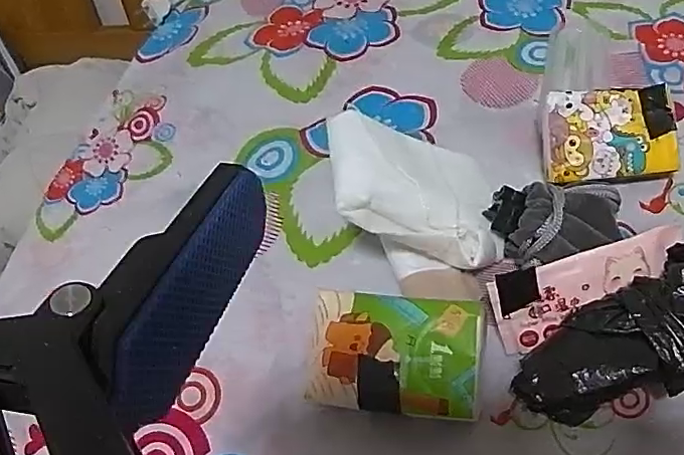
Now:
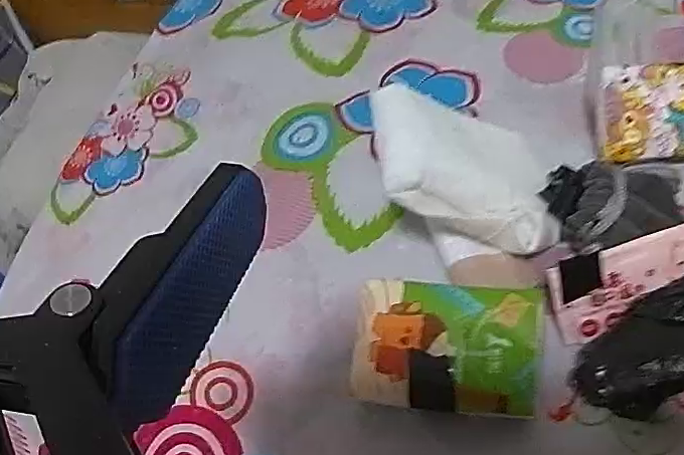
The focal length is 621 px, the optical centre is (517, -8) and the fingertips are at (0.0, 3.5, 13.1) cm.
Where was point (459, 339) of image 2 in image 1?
[404, 347]
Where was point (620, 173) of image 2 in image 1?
[559, 193]
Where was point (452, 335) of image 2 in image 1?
[397, 343]
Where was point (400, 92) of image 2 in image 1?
[353, 118]
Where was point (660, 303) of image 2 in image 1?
[592, 316]
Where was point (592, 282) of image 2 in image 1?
[530, 296]
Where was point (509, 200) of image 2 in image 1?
[454, 218]
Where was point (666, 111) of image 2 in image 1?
[609, 135]
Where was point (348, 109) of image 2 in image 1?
[312, 134]
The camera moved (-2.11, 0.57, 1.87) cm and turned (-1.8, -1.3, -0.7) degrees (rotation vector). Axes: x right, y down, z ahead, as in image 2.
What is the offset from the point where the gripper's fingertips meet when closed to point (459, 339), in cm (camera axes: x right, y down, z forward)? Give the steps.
Same point in image 1: (404, 347)
Lens distortion: too large to triangulate
Estimated depth ≈ 20.4 cm
Right of the camera ≈ -2.1 cm
Down from the camera ≈ 12.9 cm
Offset = (right, down, depth) − fingertips = (-2.1, 12.9, 20.4) − (0.0, 3.5, 13.1) = (-2.1, 9.4, 7.3) cm
Would the fingertips close on that exact spot? no
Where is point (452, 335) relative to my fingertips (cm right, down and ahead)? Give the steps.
Same point in image 1: (397, 343)
Lens distortion: too large to triangulate
Estimated depth ≈ 20.5 cm
Right of the camera ≈ -2.4 cm
Down from the camera ≈ 12.8 cm
Offset = (right, down, depth) − fingertips = (-2.4, 12.8, 20.5) − (0.0, 3.5, 13.1) = (-2.4, 9.3, 7.4) cm
Would the fingertips close on that exact spot? no
